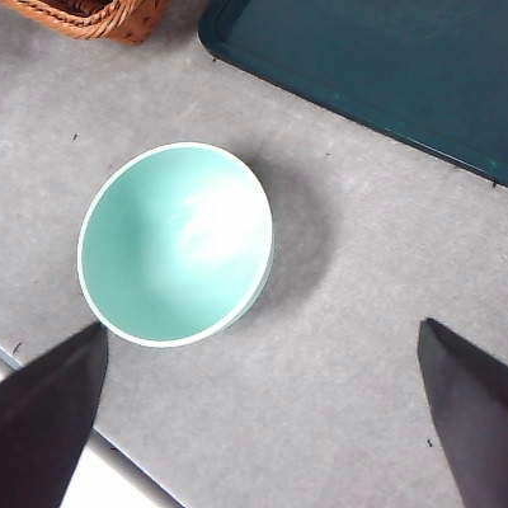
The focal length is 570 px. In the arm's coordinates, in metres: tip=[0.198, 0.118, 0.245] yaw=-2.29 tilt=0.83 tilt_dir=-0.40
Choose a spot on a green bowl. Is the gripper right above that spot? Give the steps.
Green bowl: pixel (178, 245)
Spot straight below the gripper: (388, 405)
Error right in the picture: about -0.132 m
Error up in the picture: about 0.102 m
Picture right, in the arm's axes = (cos(yaw), sin(yaw)) = (cos(-2.29), sin(-2.29)) = (-0.659, -0.752)
Picture up, in the arm's axes = (-sin(yaw), cos(yaw)) = (0.752, -0.659)
Move = error right * picture right + error up * picture up = -0.132 * (-0.659, -0.752) + 0.102 * (0.752, -0.659) = (0.164, 0.032) m
New position = tip + move = (0.198, 0.118) + (0.164, 0.032) = (0.362, 0.150) m
Length of the move = sqrt(0.164^2 + 0.032^2) = 0.167 m
Lined up (within 0.02 m)? 0.167 >= 0.02, so no
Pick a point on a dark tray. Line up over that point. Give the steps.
Dark tray: pixel (431, 26)
Spot straight below the gripper: (388, 405)
Error right in the picture: about 0.047 m
Error up in the picture: about 0.236 m
Picture right, in the arm's axes = (cos(yaw), sin(yaw)) = (cos(-2.29), sin(-2.29)) = (-0.659, -0.752)
Picture up, in the arm's axes = (-sin(yaw), cos(yaw)) = (0.752, -0.659)
Move = error right * picture right + error up * picture up = 0.047 * (-0.659, -0.752) + 0.236 * (0.752, -0.659) = (0.146, -0.191) m
New position = tip + move = (0.198, 0.118) + (0.146, -0.191) = (0.344, -0.073) m
Length of the move = sqrt(0.146^2 + (-0.191)^2) = 0.240 m
Lined up already (within 0.02 m)? 0.240 >= 0.02, so no
